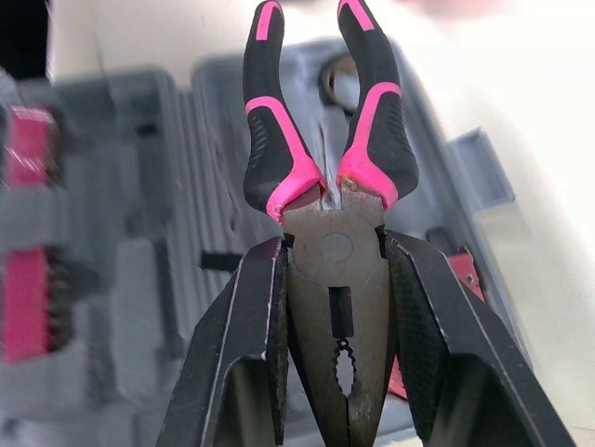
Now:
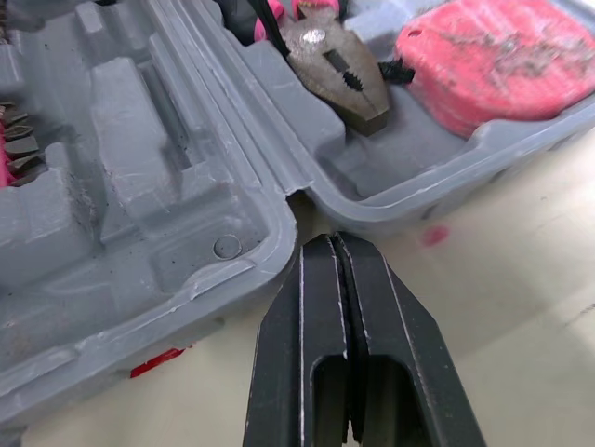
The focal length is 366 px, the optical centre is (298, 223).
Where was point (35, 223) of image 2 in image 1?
[59, 394]
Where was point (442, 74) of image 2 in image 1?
hidden
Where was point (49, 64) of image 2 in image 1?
[88, 205]
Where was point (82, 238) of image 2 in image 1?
[89, 407]
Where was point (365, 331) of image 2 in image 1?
on the gripper
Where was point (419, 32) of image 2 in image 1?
hidden
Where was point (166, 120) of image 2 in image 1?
[167, 315]
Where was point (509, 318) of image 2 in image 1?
out of view
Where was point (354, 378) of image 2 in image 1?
on the gripper
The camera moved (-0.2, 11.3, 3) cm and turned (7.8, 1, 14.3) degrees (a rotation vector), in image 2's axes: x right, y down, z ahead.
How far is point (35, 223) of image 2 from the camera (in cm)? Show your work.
In image 1: (59, 394)
Lens distortion: small
Corrected for the turn = (59, 394) rotated by (-7.8, -1, -14.3) degrees = (89, 524)
Parallax in y = 524 − 223 = 301 px
Pixels from centre = 524 − 223 = 301 px
Depth = (focal length × move down − pixels from centre × move ahead) / parallax = (366 × 11.3 − 301 × 3) / 301 = (4135.8 − 903) / 301 = 3232.8 / 301 = 10.7 cm
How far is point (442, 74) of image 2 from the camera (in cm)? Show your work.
In image 1: hidden, so can't triangulate
Depth ≈ 11.8 cm
